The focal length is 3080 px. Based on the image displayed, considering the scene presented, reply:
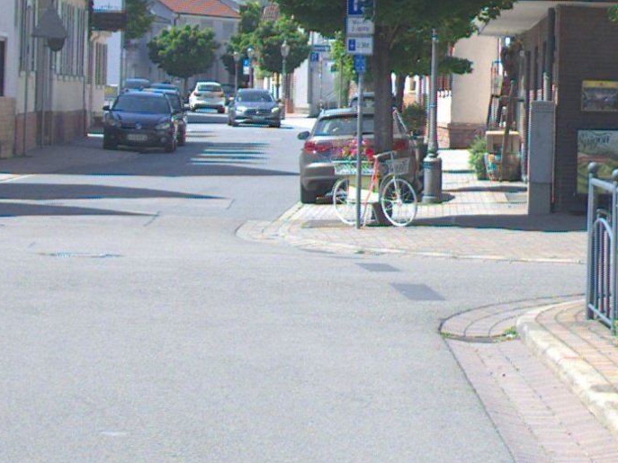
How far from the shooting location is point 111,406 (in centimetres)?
1501

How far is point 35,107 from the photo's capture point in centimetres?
6435

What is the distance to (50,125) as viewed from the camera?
6840cm

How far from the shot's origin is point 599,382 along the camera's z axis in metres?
15.7
